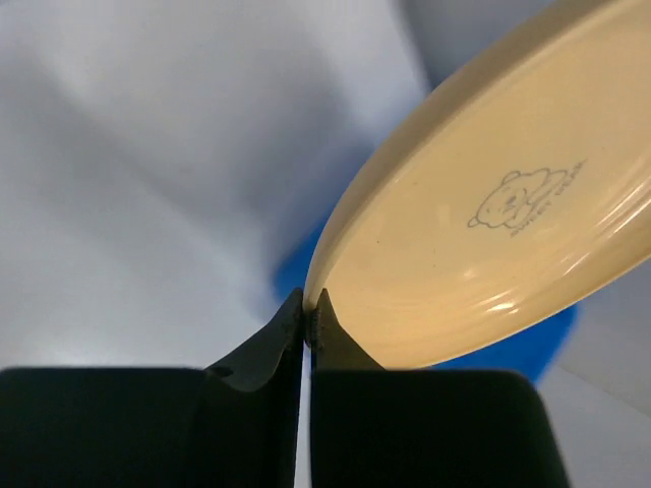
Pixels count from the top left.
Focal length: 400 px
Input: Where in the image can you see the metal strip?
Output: not in view
